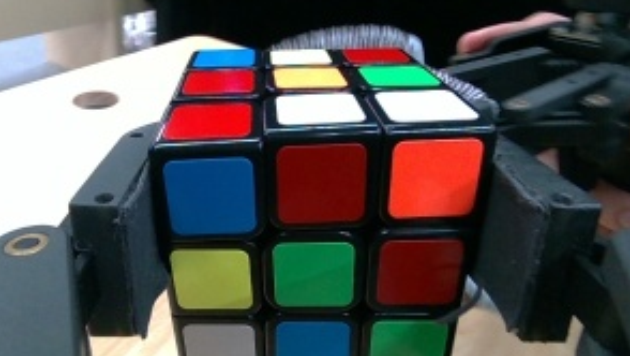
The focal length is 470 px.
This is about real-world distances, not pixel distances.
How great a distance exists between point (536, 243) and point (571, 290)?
0.010 m

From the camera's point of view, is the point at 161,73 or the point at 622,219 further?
the point at 161,73

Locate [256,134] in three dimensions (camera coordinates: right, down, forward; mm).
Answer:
(-10, -8, 81)

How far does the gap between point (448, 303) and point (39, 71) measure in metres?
1.967

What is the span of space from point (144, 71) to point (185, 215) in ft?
1.640

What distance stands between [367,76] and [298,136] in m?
0.029

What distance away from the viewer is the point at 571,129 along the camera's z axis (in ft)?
0.538

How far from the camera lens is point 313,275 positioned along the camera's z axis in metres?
0.091

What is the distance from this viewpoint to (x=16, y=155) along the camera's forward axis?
354 millimetres

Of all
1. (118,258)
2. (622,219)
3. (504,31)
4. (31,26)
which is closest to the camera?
(118,258)

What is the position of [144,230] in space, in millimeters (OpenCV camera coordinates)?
(-29, 9, 77)

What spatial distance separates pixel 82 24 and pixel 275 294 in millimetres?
1915

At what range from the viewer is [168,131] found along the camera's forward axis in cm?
8.2

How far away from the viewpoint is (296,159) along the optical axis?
81 millimetres

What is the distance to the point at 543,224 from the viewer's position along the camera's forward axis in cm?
7.3

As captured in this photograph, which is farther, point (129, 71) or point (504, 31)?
point (129, 71)

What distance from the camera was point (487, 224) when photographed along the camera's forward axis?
0.288ft

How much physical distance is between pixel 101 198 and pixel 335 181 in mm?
39

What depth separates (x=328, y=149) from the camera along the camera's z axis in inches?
3.17

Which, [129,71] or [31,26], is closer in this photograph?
[129,71]

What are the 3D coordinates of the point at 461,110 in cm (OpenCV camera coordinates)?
(2.6, -1.2, 8.7)

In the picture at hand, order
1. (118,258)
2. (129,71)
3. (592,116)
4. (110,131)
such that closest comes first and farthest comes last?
1. (118,258)
2. (592,116)
3. (110,131)
4. (129,71)

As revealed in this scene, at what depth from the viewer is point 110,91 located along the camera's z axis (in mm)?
475
